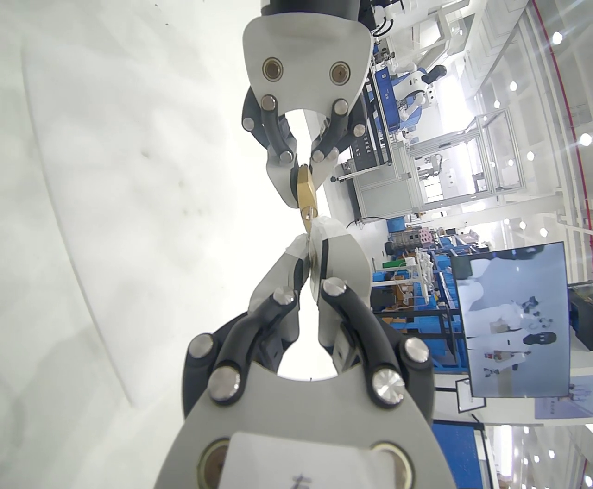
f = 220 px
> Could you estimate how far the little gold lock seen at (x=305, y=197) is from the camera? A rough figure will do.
I'd estimate 6 in.
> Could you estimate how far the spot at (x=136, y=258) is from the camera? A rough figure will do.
I'd estimate 7 in.
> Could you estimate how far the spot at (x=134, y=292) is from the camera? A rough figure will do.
I'd estimate 7 in.
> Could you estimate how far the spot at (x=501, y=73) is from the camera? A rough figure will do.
I'd estimate 174 in.
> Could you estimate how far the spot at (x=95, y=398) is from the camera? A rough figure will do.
I'd estimate 5 in.
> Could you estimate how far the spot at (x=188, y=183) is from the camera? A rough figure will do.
I'd estimate 9 in.
